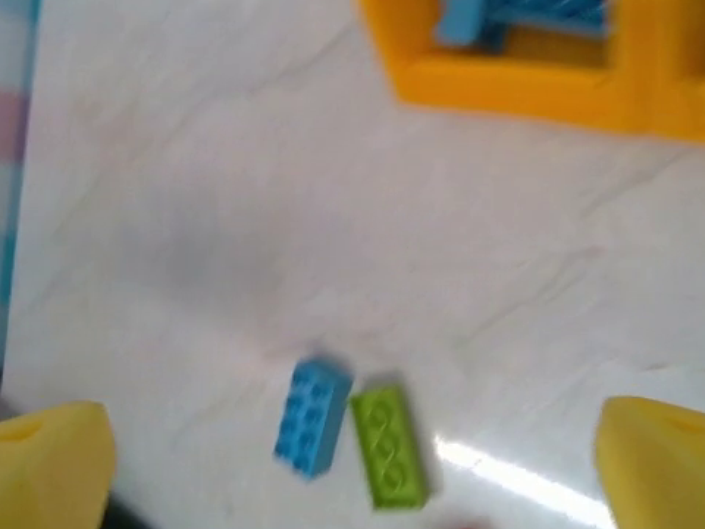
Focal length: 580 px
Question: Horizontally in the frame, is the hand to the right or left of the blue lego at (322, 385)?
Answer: right

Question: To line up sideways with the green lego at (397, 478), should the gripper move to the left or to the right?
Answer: right

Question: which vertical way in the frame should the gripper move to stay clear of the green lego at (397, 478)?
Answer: up

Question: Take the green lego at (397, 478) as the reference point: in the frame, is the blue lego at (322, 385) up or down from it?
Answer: up

